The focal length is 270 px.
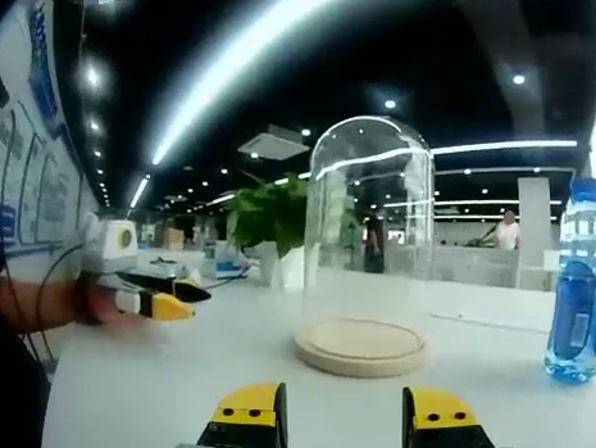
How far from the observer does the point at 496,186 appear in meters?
4.493

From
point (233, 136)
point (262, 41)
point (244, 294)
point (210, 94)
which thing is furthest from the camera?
point (233, 136)

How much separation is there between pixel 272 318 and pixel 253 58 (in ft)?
9.719

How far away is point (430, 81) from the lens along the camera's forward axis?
2.567 m

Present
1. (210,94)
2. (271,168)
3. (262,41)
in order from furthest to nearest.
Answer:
(271,168) → (210,94) → (262,41)

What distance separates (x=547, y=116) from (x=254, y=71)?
384.2 centimetres

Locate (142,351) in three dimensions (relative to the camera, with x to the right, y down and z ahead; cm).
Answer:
(-18.0, 13.0, 24.2)

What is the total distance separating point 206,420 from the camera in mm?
141

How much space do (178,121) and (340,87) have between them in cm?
237.6

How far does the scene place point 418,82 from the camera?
2643 millimetres

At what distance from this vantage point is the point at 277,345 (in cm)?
30.0

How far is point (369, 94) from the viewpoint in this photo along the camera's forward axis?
3.048 metres

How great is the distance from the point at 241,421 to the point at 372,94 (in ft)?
11.619

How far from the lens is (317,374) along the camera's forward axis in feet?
0.741

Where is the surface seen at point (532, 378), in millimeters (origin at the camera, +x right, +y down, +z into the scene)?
(221, 145, 154)

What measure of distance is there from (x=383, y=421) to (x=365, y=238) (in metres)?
0.177

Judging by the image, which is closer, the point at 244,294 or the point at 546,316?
the point at 546,316

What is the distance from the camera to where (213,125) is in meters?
3.885

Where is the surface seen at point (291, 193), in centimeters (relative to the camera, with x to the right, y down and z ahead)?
(-1.7, -7.8, 68.4)

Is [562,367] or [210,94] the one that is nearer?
[562,367]

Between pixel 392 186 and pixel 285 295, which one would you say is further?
pixel 285 295

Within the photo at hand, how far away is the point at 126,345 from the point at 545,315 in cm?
72.6

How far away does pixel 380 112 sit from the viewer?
11.113ft
